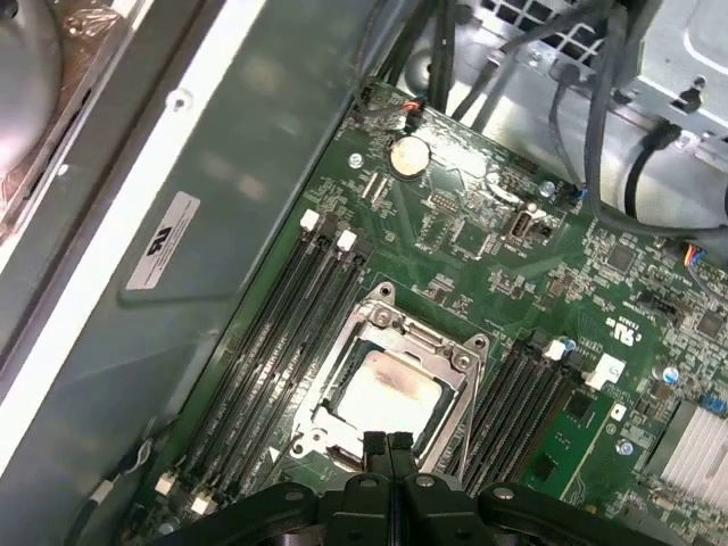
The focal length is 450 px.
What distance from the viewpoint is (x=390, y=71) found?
9.86 inches

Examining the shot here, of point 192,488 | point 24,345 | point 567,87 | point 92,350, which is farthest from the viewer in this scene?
point 567,87

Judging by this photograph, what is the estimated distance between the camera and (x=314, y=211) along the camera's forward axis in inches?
9.27

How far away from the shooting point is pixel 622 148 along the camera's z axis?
0.248 m

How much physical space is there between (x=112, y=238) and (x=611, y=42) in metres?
0.181

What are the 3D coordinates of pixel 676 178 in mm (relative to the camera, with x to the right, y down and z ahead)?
(175, -56, 248)

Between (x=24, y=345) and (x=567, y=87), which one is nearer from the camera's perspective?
(x=24, y=345)

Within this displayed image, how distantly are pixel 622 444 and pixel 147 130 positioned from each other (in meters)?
0.255

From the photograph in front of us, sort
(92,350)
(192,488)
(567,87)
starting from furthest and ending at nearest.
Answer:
(567,87)
(192,488)
(92,350)

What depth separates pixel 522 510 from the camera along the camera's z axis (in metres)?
0.102

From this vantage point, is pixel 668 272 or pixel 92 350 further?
pixel 668 272

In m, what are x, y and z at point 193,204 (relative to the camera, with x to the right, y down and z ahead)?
(-0.048, -0.021, 0.130)

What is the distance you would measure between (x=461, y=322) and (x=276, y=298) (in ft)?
0.315

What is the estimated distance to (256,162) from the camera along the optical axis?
157 millimetres

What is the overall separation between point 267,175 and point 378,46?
10.4cm

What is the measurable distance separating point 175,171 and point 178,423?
0.602ft

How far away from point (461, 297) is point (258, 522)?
163 mm

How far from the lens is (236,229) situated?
0.177m

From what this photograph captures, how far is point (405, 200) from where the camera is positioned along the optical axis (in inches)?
9.27

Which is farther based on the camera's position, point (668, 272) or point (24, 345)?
point (668, 272)

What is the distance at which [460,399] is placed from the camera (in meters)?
0.232

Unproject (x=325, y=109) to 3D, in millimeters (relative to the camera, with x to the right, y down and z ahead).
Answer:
(-16, -77, 207)

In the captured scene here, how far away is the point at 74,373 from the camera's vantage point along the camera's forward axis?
0.115m
